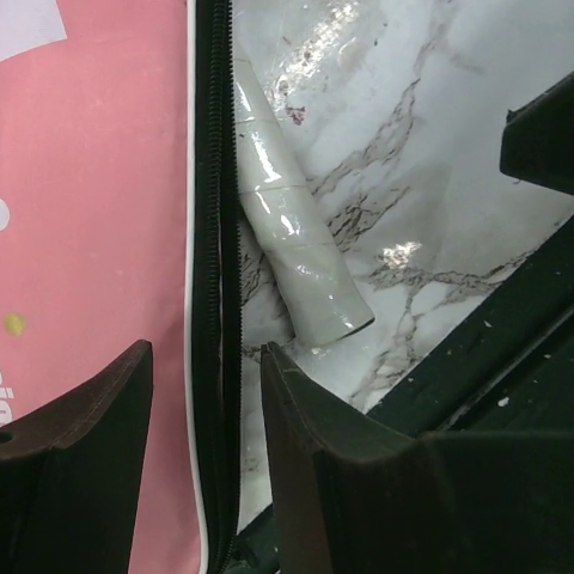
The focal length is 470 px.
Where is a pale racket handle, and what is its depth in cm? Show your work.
Pixel: (328, 310)
Endpoints: (245, 211), (305, 182)
Apparent size = √((305 - 245)² + (211 - 182)²) = 67 px
Physical size ≈ 2.5 cm
Distance from the camera = focal length × physical size / apparent size = 470 × 2.5 / 67 = 17.5 cm
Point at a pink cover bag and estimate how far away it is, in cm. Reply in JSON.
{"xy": [52, 168], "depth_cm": 15.5}
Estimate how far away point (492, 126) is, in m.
0.182
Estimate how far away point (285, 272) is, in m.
0.175
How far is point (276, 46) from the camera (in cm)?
18.4
